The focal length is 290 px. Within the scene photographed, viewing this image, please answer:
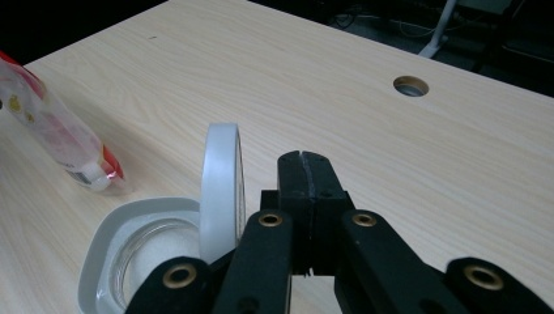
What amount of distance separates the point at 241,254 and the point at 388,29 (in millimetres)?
1896

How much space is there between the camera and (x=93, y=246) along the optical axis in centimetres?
17.0

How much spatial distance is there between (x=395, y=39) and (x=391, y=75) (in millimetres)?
1366

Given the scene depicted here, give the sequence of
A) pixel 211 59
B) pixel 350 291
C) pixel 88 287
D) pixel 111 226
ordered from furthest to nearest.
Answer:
pixel 211 59
pixel 111 226
pixel 88 287
pixel 350 291

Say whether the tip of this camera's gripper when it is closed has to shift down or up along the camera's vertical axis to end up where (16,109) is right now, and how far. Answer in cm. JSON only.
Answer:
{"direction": "up", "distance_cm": 4.1}

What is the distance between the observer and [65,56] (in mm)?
497

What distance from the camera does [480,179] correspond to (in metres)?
0.31

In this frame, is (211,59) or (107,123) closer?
(107,123)

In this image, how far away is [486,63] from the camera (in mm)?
1115

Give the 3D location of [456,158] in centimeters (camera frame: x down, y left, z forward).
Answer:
(0.3, -20.9, 32.8)

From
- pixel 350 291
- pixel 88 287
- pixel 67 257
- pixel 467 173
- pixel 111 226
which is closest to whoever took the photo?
pixel 350 291

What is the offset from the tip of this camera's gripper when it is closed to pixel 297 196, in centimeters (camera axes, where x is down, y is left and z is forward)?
(0.5, 0.3, -3.0)

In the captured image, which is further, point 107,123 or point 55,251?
point 107,123

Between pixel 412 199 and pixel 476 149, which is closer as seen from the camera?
pixel 412 199

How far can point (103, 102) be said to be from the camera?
1.355 feet

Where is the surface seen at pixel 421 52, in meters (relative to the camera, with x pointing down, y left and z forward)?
(-0.542, -0.757, 1.477)

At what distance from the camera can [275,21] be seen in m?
0.55

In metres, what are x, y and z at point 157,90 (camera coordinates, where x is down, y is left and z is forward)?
(-0.099, 0.179, 0.426)

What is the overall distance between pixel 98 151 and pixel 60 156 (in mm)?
29

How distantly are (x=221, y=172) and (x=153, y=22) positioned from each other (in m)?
0.58

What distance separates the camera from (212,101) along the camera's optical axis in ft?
1.33

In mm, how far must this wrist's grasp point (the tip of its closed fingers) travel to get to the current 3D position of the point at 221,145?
33

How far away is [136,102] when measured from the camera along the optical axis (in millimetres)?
410

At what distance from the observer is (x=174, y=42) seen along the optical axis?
512 mm

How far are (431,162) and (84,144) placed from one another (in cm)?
35.6

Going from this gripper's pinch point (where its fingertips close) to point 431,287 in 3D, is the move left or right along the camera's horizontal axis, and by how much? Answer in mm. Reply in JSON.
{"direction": "right", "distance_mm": 19}

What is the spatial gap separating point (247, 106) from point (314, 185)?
0.32 metres
